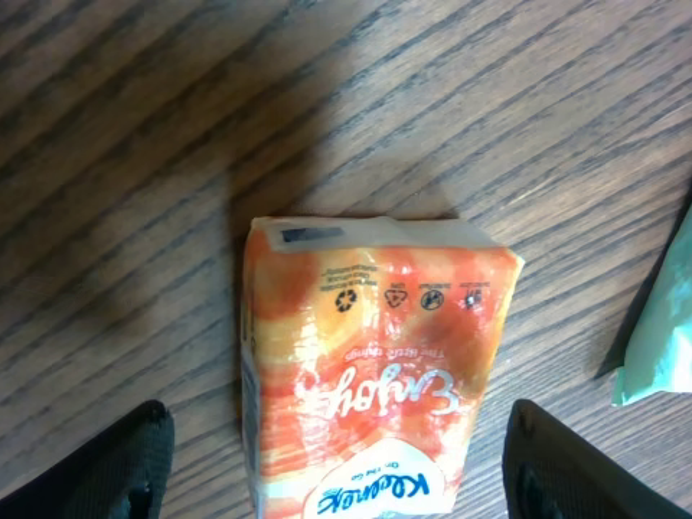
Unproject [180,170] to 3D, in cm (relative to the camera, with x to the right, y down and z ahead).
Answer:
(-3.4, -1.8, 9.4)

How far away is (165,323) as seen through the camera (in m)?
0.11

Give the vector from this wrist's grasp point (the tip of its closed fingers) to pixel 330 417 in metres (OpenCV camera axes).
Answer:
(0.001, -0.001, 0.003)

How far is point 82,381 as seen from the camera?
110 mm

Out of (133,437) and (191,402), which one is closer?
(133,437)

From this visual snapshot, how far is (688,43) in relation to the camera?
109 mm

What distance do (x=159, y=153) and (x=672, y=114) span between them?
0.396 ft

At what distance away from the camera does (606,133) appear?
0.376 feet

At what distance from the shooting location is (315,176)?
102mm

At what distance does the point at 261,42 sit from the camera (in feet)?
0.29

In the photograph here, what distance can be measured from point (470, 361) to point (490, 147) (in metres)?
0.05

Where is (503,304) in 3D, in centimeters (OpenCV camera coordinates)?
(3.2, 0.9, 9.7)

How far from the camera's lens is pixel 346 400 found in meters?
0.10

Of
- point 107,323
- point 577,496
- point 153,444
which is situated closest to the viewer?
point 577,496

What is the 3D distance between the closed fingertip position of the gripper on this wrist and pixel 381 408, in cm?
1.3

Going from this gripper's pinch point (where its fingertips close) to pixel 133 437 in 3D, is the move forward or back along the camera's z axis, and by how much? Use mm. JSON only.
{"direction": "back", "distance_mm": 19}

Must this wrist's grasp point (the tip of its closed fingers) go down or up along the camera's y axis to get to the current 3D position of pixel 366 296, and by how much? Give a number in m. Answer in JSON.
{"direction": "up", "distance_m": 0.027}

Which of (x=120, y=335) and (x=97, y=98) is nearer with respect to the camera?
(x=97, y=98)

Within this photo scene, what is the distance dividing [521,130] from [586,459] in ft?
0.23

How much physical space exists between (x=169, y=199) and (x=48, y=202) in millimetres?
23

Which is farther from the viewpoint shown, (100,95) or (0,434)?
(0,434)

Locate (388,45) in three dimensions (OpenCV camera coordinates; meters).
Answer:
(0.008, -0.043, 0.094)

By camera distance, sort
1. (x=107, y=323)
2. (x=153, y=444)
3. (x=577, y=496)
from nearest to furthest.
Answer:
(x=577, y=496), (x=153, y=444), (x=107, y=323)

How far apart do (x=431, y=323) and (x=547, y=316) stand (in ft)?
0.19

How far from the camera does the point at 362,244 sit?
8.8cm

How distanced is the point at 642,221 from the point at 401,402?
85 millimetres

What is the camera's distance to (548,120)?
109 mm
